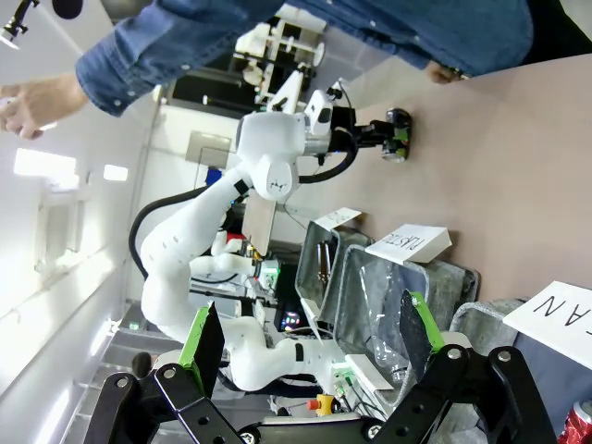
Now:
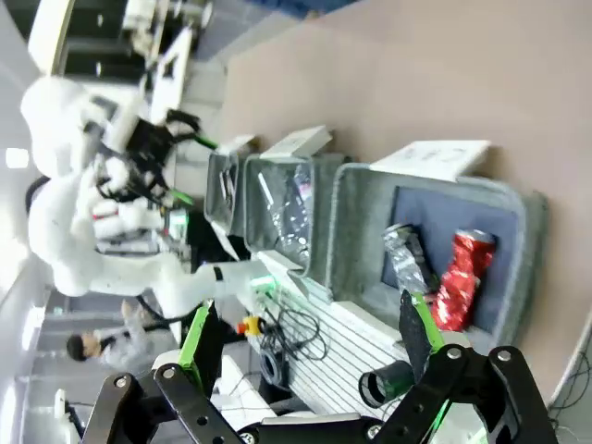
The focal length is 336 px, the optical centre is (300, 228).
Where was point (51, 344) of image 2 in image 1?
[118, 357]
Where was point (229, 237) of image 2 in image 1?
[318, 322]
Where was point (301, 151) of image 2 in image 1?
[414, 257]
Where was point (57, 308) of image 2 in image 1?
[133, 324]
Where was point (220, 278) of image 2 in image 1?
[301, 359]
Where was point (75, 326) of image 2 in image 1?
[147, 344]
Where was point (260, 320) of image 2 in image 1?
[334, 401]
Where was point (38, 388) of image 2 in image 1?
[93, 396]
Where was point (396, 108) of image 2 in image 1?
[537, 226]
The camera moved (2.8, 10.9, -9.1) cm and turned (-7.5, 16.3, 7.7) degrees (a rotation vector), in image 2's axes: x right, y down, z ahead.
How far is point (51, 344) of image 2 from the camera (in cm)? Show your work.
In image 1: (118, 357)
Lens distortion: too large to triangulate
Depth by eye ~ 328.2 cm
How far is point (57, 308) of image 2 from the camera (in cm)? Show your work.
In image 1: (133, 324)
Lens distortion: too large to triangulate
Depth by eye ~ 402.7 cm
